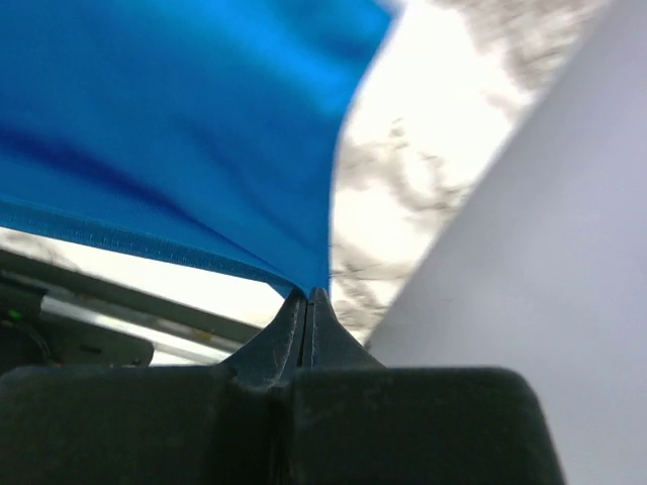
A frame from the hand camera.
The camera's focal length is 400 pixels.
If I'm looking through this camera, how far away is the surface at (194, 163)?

About 263 millimetres.

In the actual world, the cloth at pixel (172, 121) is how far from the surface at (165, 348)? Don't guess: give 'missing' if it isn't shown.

About 182 millimetres.

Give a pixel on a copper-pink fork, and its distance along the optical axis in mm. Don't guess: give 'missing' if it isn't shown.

missing

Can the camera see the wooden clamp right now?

No.

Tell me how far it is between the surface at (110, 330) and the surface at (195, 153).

About 150 millimetres.

